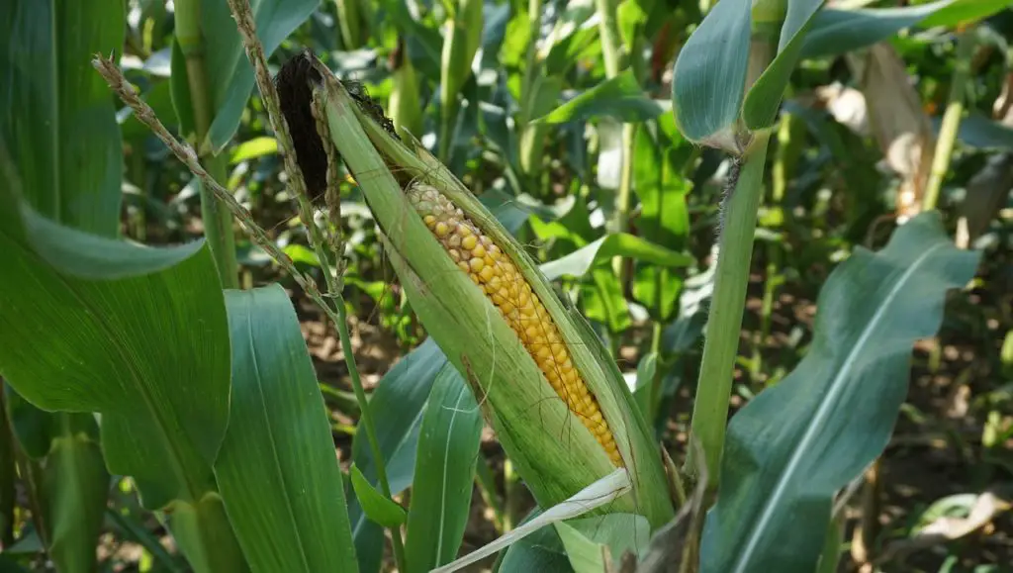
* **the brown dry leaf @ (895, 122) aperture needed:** 0.050 m.
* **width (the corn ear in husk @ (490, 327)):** 0.057 m.
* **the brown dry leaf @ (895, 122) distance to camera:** 1.099 m.
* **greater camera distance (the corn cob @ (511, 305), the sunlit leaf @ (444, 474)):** The sunlit leaf.
